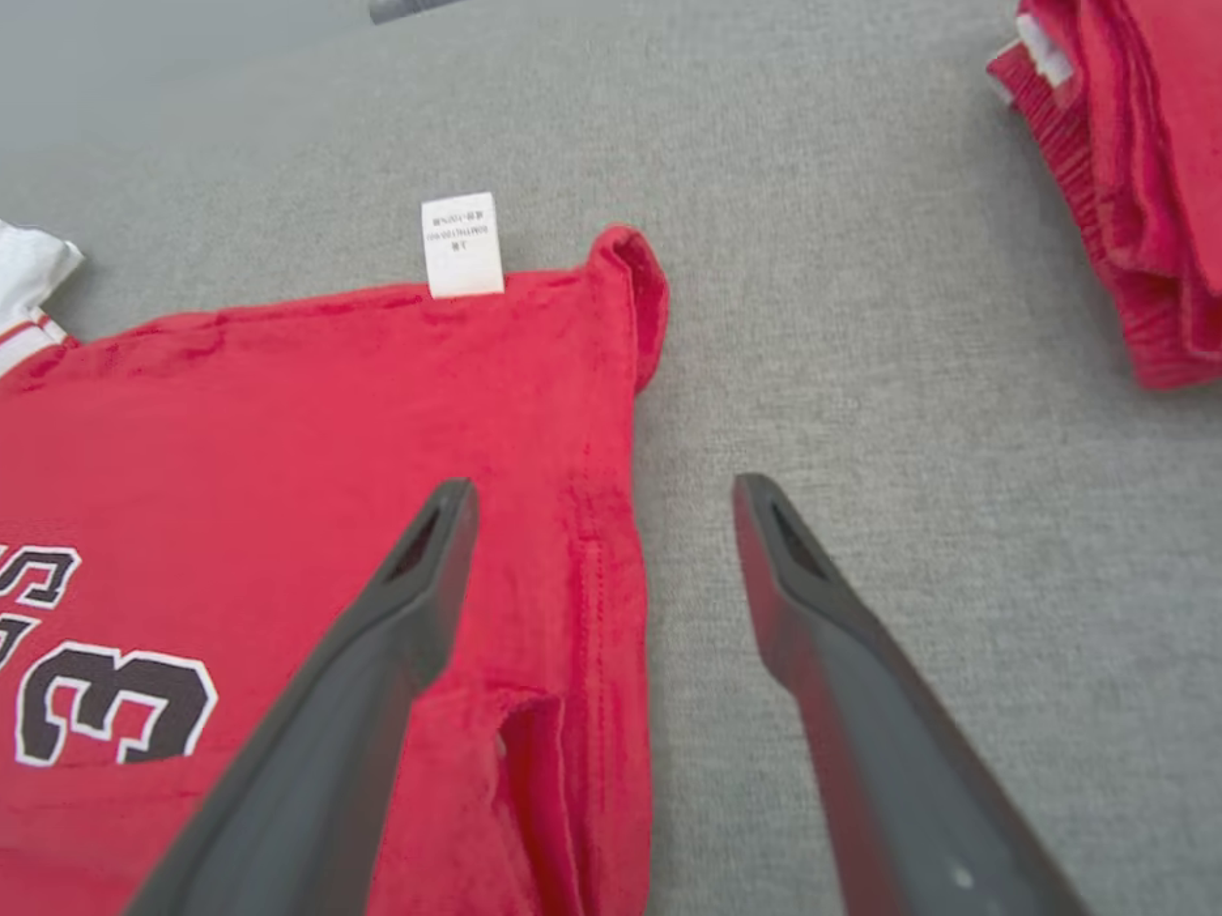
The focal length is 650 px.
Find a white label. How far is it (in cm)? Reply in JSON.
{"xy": [459, 218], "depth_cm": 22.5}
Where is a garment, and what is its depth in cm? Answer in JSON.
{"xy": [1214, 97], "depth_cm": 13.7}
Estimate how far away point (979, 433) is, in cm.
17.1
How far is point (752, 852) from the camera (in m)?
0.155
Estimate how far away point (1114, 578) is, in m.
0.151
